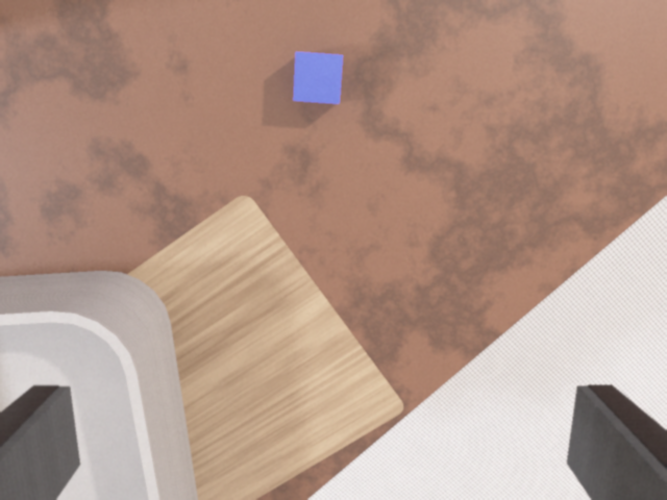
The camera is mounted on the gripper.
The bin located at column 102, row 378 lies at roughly 46.1 centimetres from the camera.
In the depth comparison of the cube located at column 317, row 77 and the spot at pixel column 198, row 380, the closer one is the cube located at column 317, row 77.
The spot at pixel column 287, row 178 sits 41.9 centimetres from the camera.
